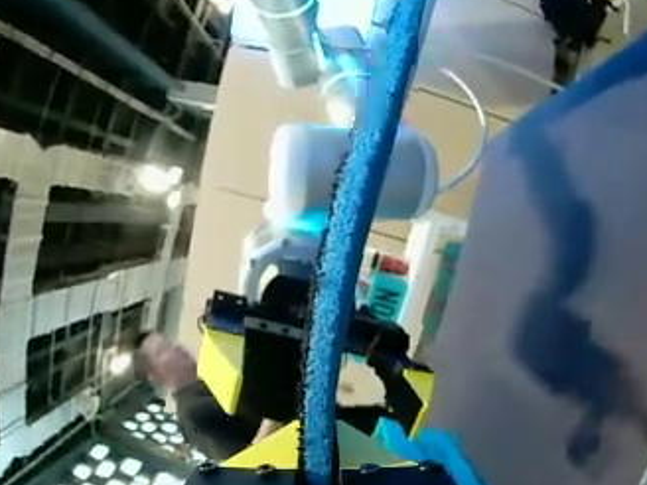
Camera distance of the insole near (x=359, y=174)?
(A) 0.12 m
(B) 0.32 m
(C) 0.20 m
(D) 0.08 m
-> (D)
Is pixel (x=26, y=259) nearer the camera than pixel (x=285, y=478), or is it the reverse?
(A) pixel (x=26, y=259)
(B) pixel (x=285, y=478)
-> (B)
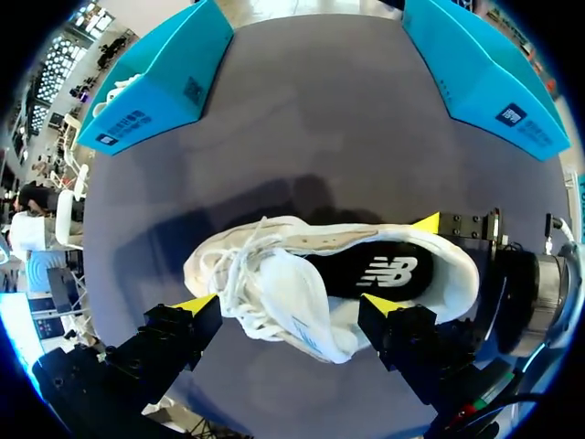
Camera distance of pixel (x=273, y=151)?
(A) 0.39 m
(B) 0.63 m
(C) 1.02 m
(D) 0.24 m
-> (D)
Is pixel (x=170, y=206) nearer the camera than pixel (x=431, y=272), or is it the reverse?
(A) pixel (x=170, y=206)
(B) pixel (x=431, y=272)
-> (B)
